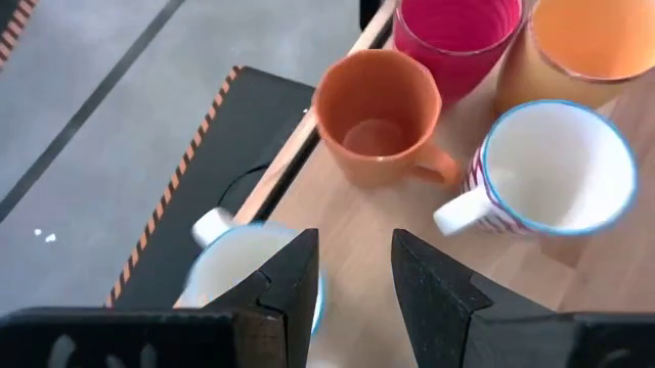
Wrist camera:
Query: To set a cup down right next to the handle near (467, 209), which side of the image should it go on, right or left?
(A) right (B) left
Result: A
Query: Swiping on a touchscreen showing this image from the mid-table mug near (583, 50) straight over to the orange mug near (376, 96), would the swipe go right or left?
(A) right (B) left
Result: B
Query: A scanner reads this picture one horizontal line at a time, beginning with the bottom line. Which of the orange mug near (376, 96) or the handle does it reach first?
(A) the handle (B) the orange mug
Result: A
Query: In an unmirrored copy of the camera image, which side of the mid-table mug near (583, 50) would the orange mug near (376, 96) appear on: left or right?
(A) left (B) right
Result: A
